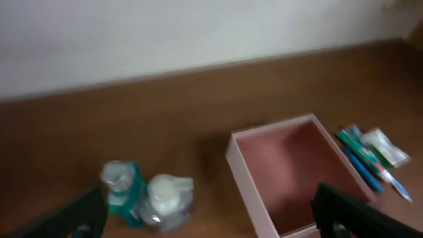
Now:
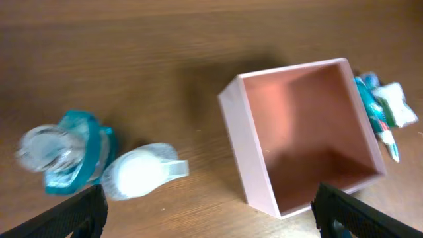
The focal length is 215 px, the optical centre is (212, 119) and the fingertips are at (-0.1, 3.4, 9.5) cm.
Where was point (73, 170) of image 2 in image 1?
[125, 193]
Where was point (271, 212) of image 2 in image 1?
[274, 237]
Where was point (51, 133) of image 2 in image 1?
[118, 163]
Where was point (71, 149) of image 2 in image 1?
[126, 174]
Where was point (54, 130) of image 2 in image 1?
[119, 162]
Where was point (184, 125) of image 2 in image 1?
[201, 183]
